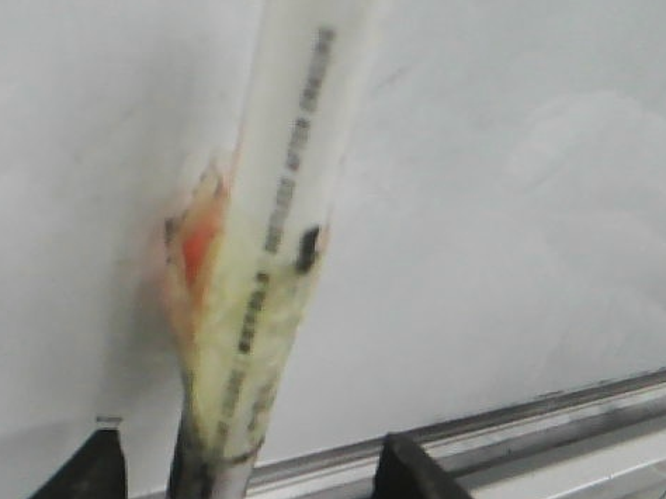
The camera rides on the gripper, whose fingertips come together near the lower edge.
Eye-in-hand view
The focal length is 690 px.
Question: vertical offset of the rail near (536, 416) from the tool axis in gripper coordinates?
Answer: 2 inches down

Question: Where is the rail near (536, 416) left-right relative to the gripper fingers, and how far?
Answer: 4 inches right

